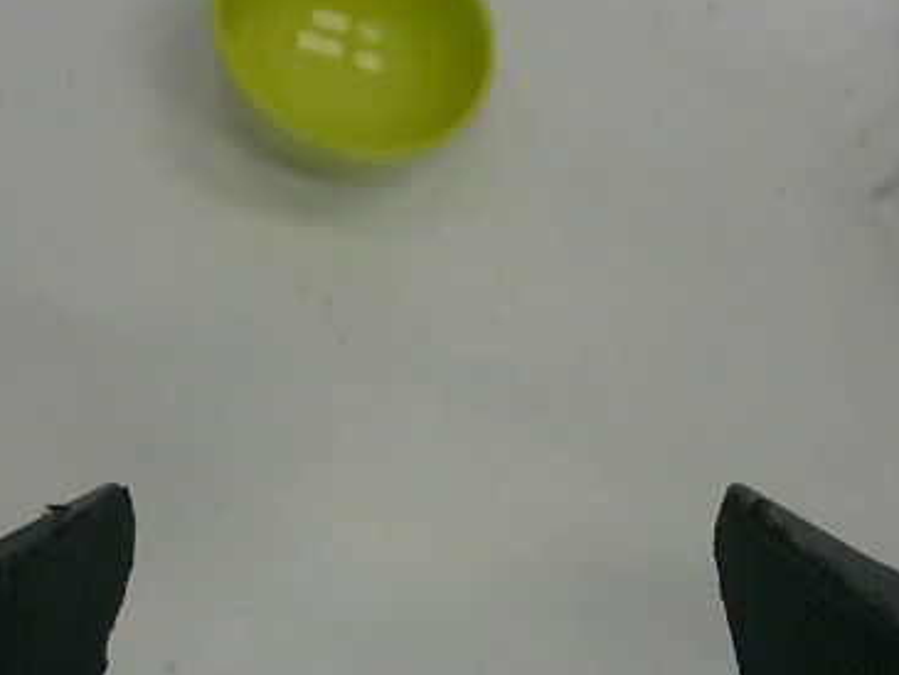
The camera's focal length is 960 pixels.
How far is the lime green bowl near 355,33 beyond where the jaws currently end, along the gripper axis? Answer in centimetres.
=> 30.0
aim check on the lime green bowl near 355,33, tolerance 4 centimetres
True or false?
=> false
